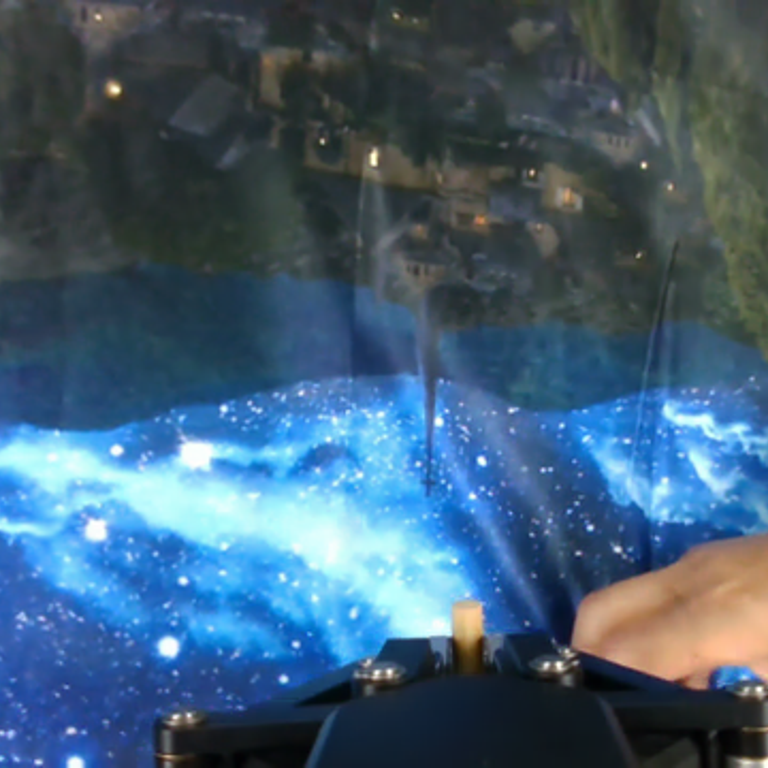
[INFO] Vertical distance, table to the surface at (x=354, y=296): 0.0 centimetres
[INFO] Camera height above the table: 43.0 centimetres
